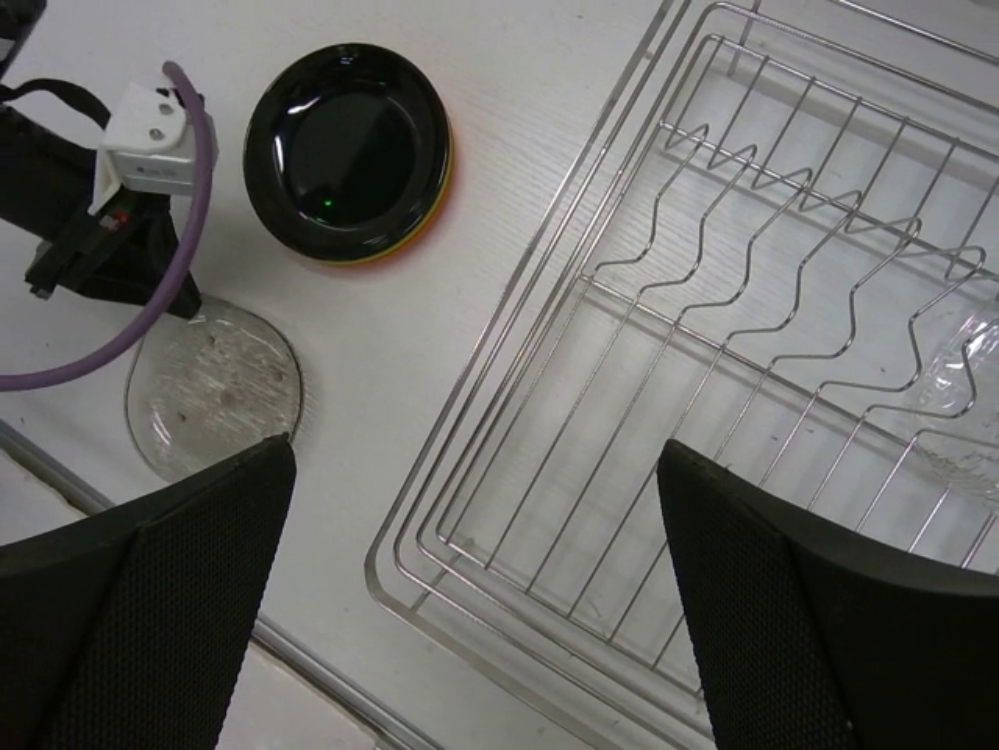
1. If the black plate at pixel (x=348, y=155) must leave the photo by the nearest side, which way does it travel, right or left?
Left.
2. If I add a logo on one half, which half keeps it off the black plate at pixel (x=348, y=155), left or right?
Right.
